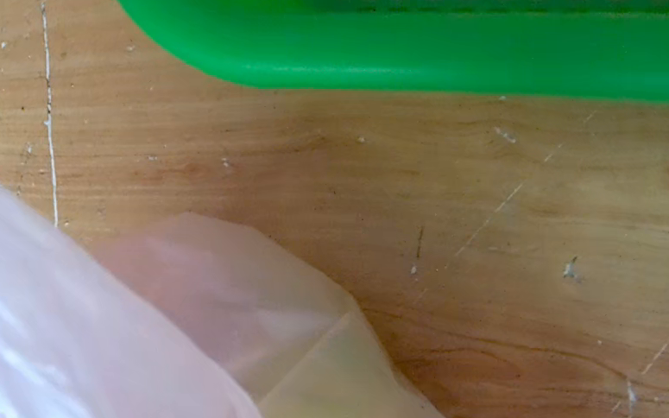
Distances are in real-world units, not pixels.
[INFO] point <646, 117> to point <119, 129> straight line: 20.8 cm.
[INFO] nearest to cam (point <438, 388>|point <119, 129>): Point <438, 388>.
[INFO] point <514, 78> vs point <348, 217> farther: Point <348, 217>.
